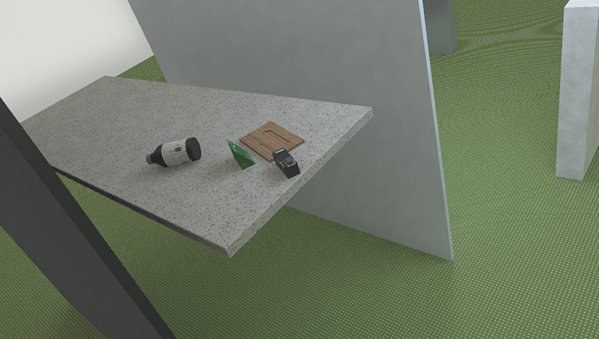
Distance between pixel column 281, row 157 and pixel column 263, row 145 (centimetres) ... 13.6
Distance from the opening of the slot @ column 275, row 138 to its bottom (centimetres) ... 0.3
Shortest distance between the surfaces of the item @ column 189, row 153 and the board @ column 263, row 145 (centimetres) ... 10.9
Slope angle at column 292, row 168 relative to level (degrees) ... 89
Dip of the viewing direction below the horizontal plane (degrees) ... 33
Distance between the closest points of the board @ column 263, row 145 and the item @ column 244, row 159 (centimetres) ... 1.2
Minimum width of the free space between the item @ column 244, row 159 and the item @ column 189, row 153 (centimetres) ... 10.4
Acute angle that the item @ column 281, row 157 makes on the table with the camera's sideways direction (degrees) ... 66
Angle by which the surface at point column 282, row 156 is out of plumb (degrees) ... 90
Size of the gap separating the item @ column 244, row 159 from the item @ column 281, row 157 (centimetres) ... 5.9
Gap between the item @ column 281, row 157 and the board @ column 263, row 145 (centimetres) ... 1.7
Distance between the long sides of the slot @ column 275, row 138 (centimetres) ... 3.1
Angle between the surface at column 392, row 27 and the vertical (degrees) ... 0
